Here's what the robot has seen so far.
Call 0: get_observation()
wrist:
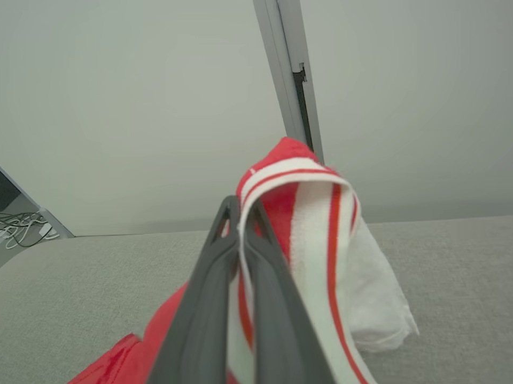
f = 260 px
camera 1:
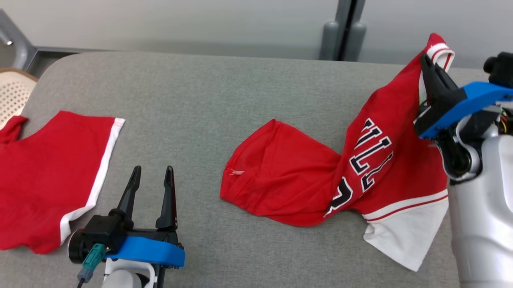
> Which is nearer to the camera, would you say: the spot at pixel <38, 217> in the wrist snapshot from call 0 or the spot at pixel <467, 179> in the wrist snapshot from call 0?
spot at pixel <467, 179> in the wrist snapshot from call 0
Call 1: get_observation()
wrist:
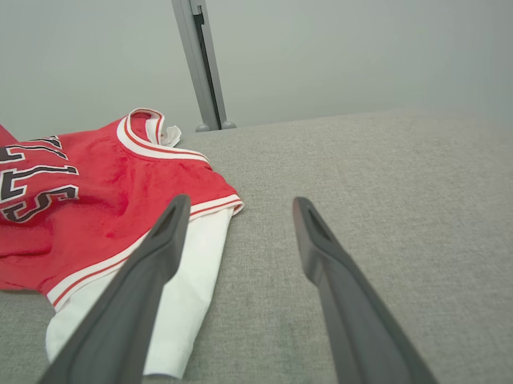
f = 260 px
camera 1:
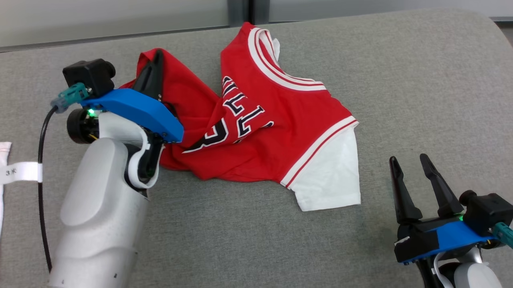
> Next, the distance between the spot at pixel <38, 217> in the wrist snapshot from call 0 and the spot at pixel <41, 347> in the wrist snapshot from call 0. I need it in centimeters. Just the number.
143.6
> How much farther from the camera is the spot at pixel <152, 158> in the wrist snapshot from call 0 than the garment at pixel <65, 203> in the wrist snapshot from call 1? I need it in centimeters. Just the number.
43.4
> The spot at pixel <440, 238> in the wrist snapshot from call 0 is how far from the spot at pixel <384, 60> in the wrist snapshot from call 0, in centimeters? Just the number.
28.6
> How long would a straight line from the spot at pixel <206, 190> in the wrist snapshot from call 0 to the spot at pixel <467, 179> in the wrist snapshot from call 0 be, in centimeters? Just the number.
56.5
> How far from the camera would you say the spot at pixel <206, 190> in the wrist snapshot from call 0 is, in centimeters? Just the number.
68.5
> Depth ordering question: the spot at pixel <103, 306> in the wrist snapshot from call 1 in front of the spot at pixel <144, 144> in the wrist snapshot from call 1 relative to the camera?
yes
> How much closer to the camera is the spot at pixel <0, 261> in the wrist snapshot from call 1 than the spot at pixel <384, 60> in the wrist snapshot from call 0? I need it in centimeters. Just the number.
21.9
